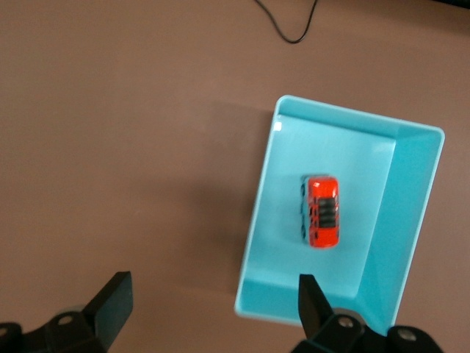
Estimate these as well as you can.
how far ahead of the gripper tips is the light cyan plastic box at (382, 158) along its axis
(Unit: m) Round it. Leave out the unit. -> 0.34
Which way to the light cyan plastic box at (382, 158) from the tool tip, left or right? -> right
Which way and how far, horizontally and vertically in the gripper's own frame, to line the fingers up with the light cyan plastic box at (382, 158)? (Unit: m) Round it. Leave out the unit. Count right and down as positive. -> 0.27, -0.05
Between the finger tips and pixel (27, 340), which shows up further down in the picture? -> pixel (27, 340)
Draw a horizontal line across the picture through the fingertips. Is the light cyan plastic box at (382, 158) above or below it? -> above
